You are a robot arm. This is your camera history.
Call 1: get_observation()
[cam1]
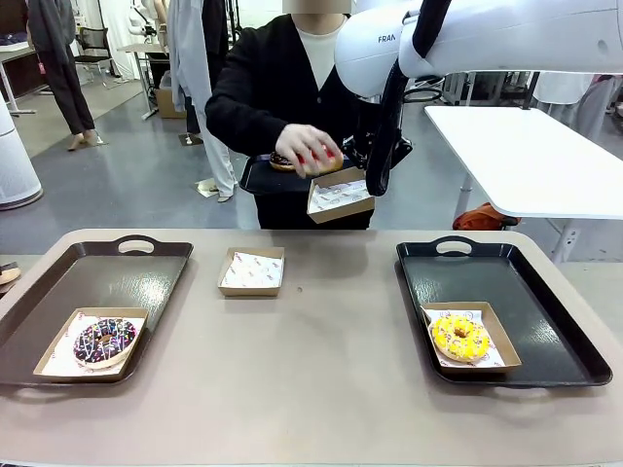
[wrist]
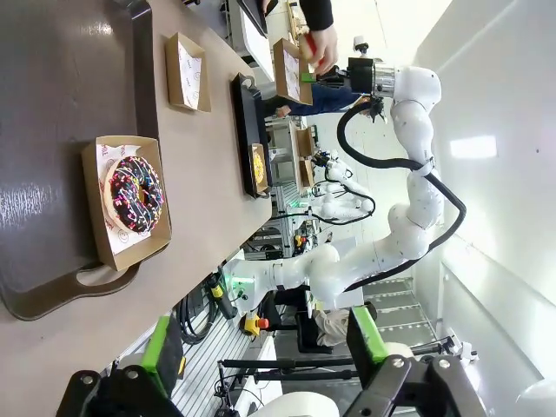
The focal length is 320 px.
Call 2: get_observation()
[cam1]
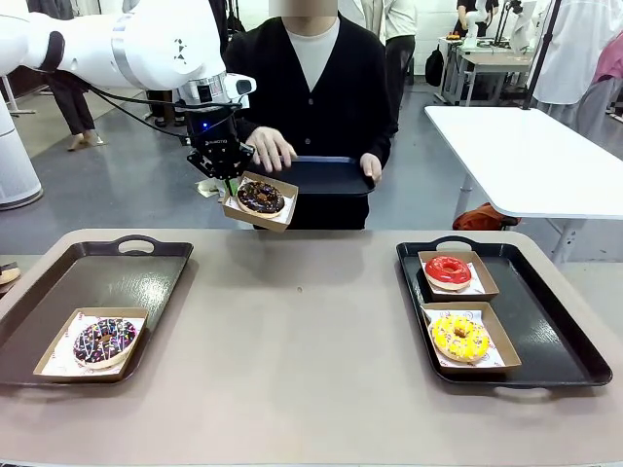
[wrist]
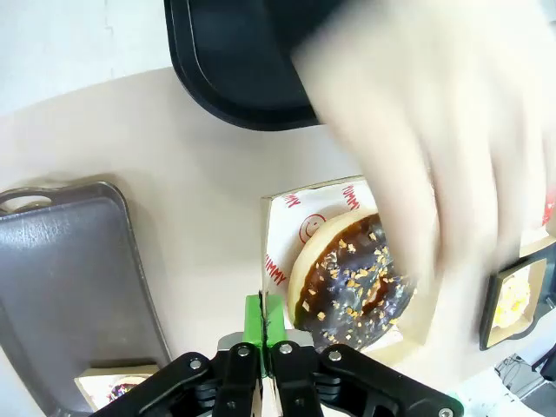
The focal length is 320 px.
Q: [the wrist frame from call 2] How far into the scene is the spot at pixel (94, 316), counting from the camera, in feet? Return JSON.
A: {"result_ft": 1.1}
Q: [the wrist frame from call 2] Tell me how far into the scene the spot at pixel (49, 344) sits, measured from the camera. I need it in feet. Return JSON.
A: {"result_ft": 1.1}
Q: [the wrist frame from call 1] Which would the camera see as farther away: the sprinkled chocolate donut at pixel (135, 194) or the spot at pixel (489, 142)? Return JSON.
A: {"result": "spot at pixel (489, 142)"}
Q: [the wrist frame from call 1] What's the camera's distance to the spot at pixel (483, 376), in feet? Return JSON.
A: {"result_ft": 7.7}
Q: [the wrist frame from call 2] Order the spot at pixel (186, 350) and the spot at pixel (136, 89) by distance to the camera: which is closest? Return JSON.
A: {"result": "spot at pixel (136, 89)"}
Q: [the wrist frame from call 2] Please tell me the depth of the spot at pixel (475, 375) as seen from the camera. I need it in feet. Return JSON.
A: {"result_ft": 1.7}
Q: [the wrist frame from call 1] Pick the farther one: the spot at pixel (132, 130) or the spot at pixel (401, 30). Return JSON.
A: {"result": "spot at pixel (401, 30)"}
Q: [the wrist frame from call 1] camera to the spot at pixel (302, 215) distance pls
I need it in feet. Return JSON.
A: {"result_ft": 8.8}
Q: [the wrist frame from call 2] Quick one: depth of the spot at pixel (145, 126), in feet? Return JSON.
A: {"result_ft": 1.0}
